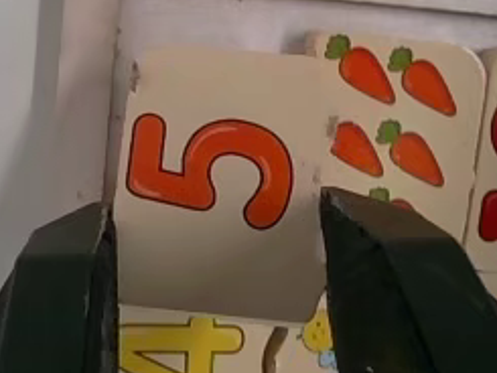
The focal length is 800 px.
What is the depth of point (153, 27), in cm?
11.9
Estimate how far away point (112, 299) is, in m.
0.09
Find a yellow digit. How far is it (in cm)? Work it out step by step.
Position in the image: (197, 341)
Edges: (133, 324), (214, 367)
Apparent size = sqrt((214 - 133)^2 + (367 - 324)^2) = 92 px
Real size: about 1.4 cm
Depth = focal length * real size / apparent size = 800 * 1.4 / 92 = 12.2 cm
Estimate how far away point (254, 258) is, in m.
0.10
